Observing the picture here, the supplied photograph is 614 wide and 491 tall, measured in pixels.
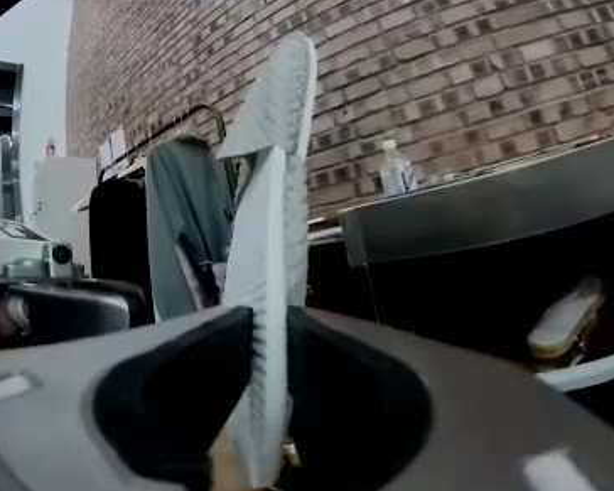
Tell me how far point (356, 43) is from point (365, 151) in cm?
36.7

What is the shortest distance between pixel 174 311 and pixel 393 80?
89.6 centimetres

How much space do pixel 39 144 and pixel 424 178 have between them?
10.697ft

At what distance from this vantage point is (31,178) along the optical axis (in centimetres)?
158.9

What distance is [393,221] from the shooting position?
0.324m

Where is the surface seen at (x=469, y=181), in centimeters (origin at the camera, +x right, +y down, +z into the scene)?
(19.2, -6.6, 27.2)

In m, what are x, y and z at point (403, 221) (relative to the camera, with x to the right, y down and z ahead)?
(0.122, -0.027, 0.318)

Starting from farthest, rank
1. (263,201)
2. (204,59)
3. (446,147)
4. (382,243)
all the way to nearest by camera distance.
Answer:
(204,59), (446,147), (382,243), (263,201)

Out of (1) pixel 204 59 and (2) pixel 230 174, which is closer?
(2) pixel 230 174

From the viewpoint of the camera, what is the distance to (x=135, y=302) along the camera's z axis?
0.139 meters

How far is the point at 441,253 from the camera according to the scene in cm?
31.0

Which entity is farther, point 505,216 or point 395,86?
point 395,86

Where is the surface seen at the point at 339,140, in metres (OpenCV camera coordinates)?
(0.114, -0.333, 0.781)

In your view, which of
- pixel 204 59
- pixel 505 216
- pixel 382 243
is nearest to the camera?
pixel 505 216

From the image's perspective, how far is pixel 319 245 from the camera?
1.312ft

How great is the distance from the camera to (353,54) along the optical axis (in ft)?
2.238

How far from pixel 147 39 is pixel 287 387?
1871 millimetres

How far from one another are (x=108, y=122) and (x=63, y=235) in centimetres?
92.9

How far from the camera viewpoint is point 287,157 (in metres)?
0.120

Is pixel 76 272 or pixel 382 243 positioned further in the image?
pixel 382 243

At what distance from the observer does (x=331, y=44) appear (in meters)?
0.696

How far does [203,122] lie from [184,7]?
2.420 ft

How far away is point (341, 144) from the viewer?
0.783 meters
